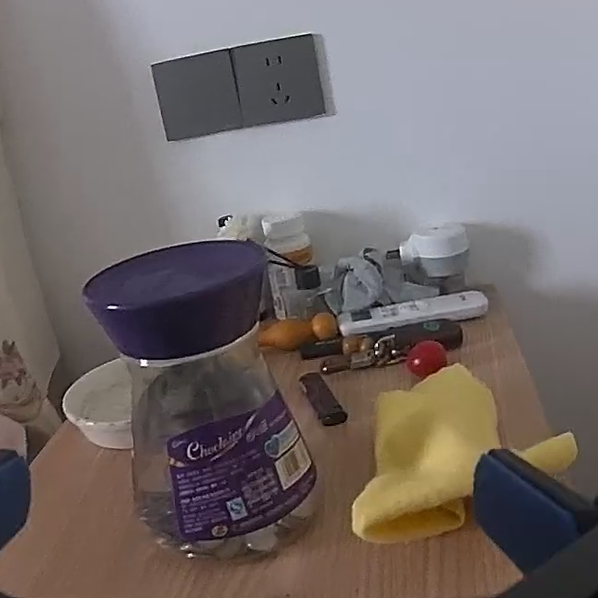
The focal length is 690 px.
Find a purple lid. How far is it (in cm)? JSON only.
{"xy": [176, 302], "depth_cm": 31.9}
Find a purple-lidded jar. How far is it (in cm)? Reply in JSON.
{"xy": [222, 464], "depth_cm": 35.0}
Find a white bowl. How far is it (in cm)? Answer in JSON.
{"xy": [109, 385], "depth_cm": 60.1}
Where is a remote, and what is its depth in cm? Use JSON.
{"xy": [462, 306], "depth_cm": 62.2}
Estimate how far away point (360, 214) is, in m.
0.70
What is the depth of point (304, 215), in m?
0.71
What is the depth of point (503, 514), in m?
0.11
